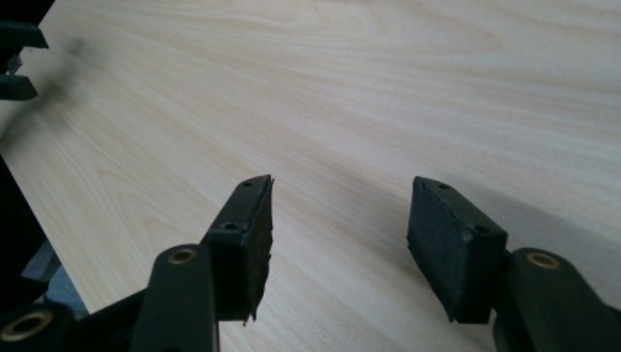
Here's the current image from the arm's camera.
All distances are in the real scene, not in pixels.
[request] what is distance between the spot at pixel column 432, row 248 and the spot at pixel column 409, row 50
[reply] ~115 millimetres
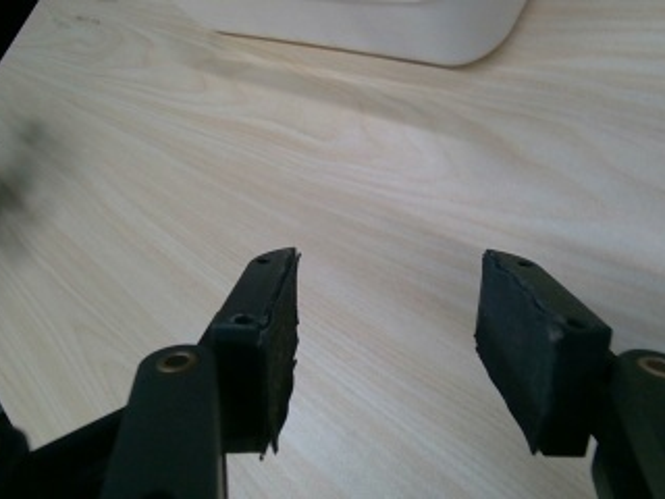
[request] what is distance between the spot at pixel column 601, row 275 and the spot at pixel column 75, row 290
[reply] ~289 millimetres
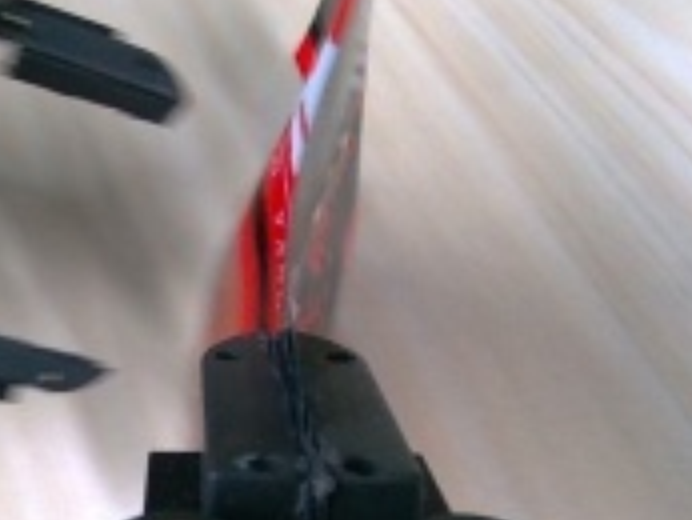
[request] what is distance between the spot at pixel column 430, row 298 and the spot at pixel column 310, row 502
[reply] ~136 millimetres
